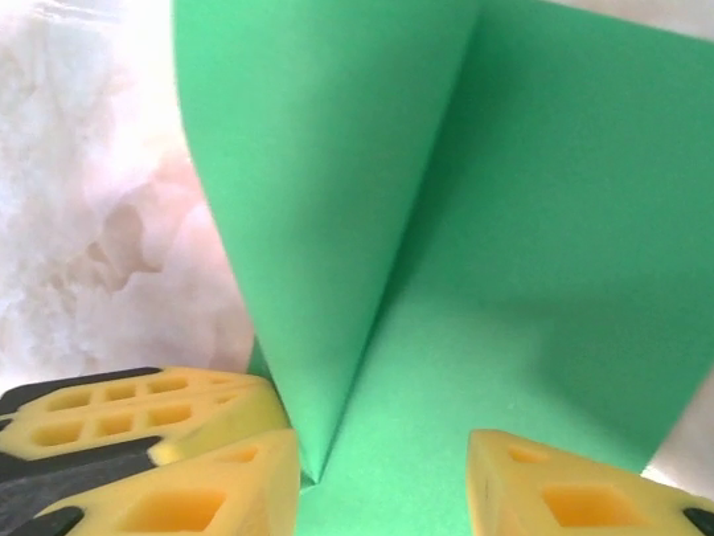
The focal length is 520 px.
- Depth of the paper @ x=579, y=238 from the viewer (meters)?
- Approximately 0.096 m.
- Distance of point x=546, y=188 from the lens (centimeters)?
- Approximately 9.8 cm.
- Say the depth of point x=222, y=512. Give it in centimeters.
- Approximately 6.5 cm.
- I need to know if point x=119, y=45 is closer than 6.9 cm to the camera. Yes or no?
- No.
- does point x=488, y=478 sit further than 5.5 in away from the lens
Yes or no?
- No.
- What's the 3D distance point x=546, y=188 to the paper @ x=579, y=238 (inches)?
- Approximately 0.5 in.
